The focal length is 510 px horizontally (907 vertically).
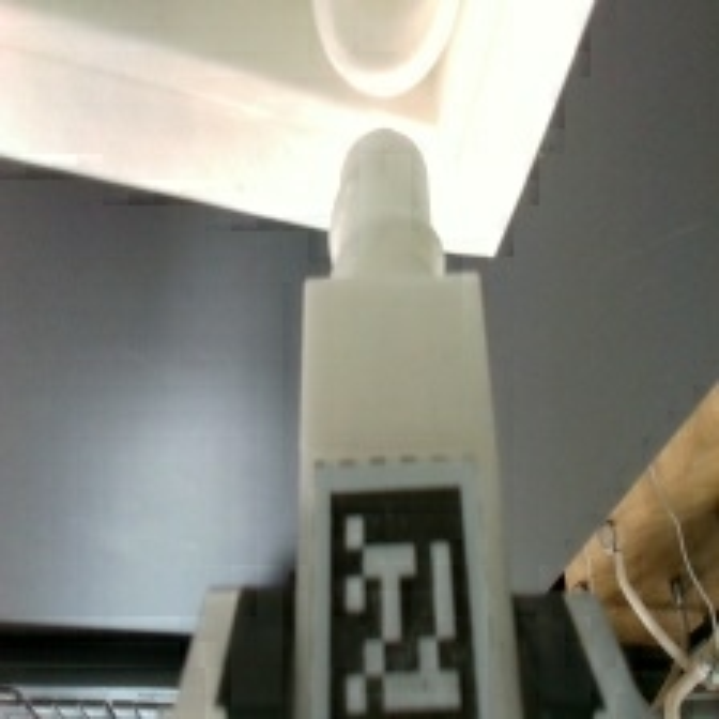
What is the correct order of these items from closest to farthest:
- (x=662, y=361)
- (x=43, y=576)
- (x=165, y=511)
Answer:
(x=662, y=361) < (x=165, y=511) < (x=43, y=576)

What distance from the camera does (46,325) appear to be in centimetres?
21.0

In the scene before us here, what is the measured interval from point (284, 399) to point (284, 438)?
0.068ft

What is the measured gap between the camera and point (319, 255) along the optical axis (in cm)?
19.5

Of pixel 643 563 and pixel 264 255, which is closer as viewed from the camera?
pixel 264 255

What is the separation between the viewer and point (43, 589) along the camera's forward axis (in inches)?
13.28

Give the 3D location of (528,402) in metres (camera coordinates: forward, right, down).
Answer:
(0.249, 0.080, 0.013)

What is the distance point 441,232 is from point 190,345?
0.121 metres

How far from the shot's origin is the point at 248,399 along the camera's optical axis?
9.43 inches

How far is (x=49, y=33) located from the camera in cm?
11.5

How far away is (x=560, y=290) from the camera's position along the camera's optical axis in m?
0.209

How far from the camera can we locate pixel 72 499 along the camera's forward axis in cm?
28.0

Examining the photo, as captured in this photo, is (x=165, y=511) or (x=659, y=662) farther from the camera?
(x=659, y=662)

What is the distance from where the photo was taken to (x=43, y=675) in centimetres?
37.9

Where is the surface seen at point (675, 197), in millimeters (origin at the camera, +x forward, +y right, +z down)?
(186, 114, -32)

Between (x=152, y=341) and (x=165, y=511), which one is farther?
(x=165, y=511)

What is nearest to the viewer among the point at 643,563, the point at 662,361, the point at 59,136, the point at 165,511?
the point at 59,136

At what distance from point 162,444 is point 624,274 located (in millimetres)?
218

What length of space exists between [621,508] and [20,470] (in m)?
2.155

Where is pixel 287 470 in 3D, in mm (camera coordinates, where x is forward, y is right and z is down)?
(273, -42, 35)

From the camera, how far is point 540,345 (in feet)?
0.743

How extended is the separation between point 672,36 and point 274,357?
16.1cm

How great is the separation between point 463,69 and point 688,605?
276.3 cm
